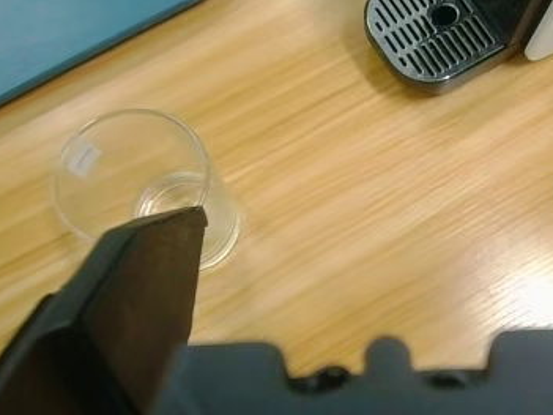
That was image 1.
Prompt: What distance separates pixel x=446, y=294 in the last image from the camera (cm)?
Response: 28.4

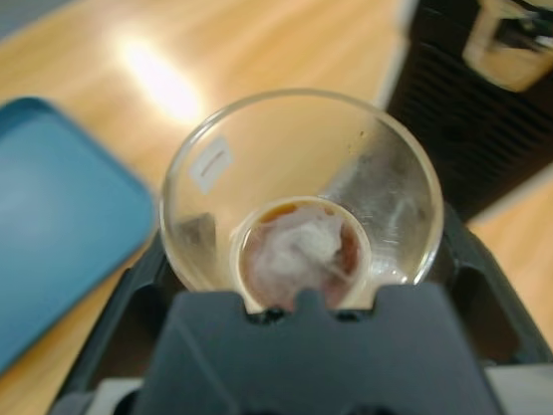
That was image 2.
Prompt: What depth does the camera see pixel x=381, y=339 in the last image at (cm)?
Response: 4.6

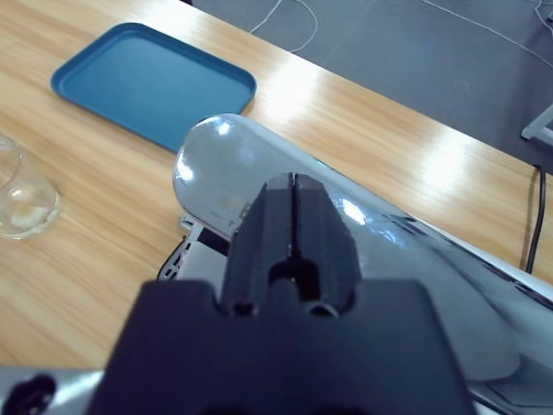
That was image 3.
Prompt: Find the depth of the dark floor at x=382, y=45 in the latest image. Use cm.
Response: 176.4

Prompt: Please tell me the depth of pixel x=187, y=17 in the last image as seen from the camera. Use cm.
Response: 51.7

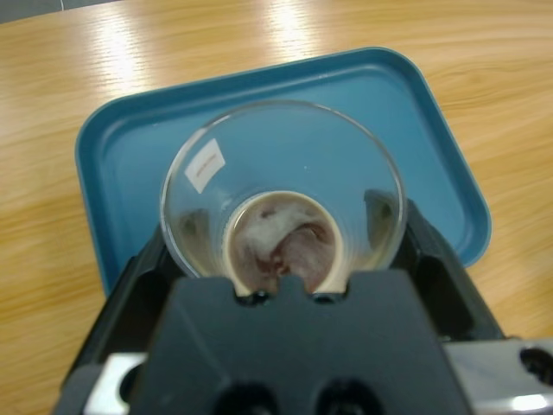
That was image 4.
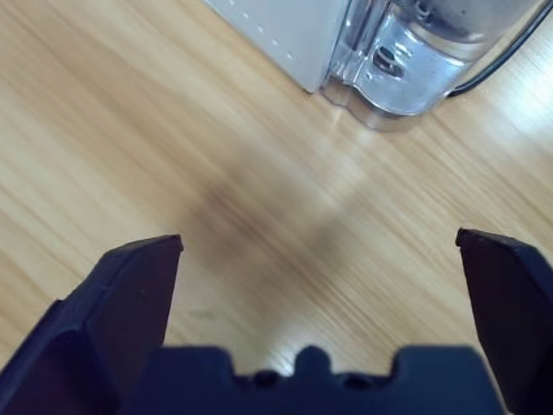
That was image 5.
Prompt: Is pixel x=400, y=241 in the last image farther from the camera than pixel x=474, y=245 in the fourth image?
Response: Yep

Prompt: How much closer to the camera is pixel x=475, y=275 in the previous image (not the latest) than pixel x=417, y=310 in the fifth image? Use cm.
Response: 6.6

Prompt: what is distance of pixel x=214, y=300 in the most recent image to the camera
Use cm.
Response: 23.2

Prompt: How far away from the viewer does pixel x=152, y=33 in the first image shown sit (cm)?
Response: 36.7

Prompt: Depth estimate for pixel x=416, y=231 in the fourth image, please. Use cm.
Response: 8.7

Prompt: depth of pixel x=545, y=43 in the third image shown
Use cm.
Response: 196.3

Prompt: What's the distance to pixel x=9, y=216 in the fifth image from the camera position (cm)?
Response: 23.5

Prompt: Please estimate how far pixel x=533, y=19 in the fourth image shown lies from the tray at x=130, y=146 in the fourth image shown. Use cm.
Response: 38.9

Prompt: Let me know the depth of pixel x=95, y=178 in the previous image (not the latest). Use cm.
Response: 15.5

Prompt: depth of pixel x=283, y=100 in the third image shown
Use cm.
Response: 45.8

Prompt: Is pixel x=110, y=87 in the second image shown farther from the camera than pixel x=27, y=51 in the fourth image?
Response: Yep

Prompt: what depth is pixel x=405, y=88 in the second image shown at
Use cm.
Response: 15.2

